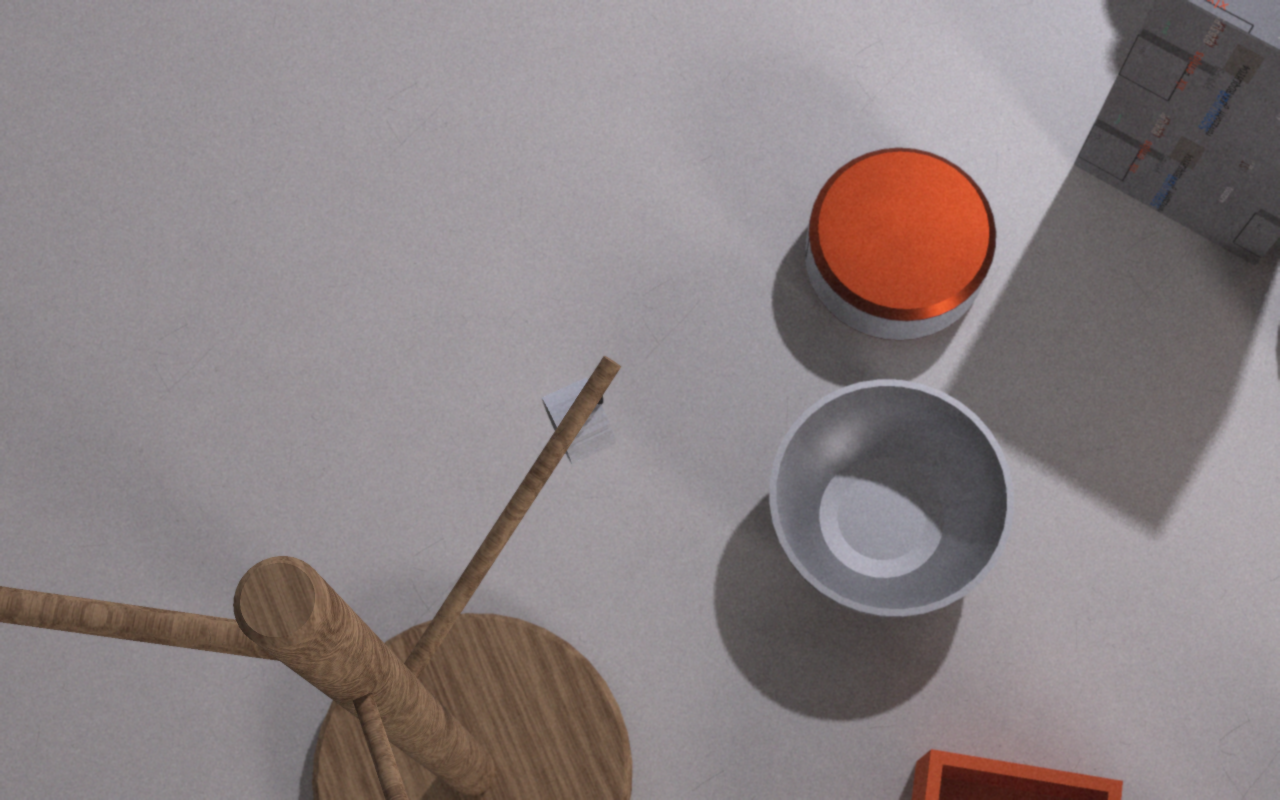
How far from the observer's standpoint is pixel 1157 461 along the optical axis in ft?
2.631

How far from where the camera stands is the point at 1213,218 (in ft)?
2.670

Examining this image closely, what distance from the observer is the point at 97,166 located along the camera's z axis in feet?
2.814

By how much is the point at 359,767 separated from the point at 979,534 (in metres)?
0.286

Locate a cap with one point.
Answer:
[590, 431]

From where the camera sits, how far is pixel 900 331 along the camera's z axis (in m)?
0.806

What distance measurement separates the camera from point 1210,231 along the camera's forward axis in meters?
0.825

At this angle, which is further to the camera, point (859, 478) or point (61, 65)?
point (61, 65)

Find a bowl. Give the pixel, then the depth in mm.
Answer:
(891, 498), 795 mm

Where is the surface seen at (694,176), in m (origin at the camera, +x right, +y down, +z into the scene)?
(0.026, -0.107, 0.849)

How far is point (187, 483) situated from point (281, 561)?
43.3 centimetres

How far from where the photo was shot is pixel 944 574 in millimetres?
774

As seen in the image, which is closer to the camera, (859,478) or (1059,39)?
(859,478)

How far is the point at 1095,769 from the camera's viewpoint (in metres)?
0.762

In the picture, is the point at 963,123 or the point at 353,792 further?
the point at 963,123

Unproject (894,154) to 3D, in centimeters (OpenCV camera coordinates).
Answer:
(11.7, -11.3, 81.2)

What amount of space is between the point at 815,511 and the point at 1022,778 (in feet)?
0.488

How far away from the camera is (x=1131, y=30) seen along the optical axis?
867mm

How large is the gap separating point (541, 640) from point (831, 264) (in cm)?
21.2
